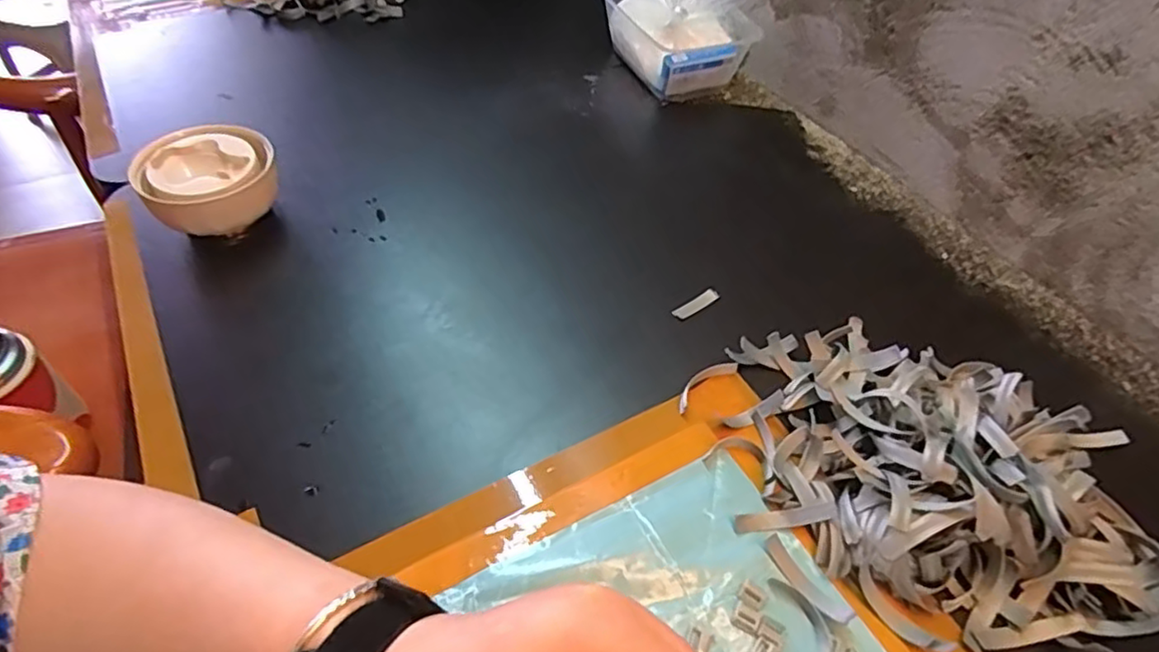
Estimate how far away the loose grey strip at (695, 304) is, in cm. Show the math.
Opposite edges: (675, 318), (717, 291)
Real size ≈ 3.4 cm
Size in pixels = sqrt((717 - 675)^2 + (318 - 291)^2) = 50 px
Focal length ≈ 640 px
Depth = focal length * real size / size in pixels = 640 * 3.4 / 50 = 43.5 cm
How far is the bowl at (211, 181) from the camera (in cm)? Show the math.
Opposite edges: (128, 180), (278, 180)
Real size ≈ 11.0 cm
Size in pixels = 278 - 128 = 150 px
Depth = focal length * real size / size in pixels = 640 * 11.0 / 150 = 46.9 cm
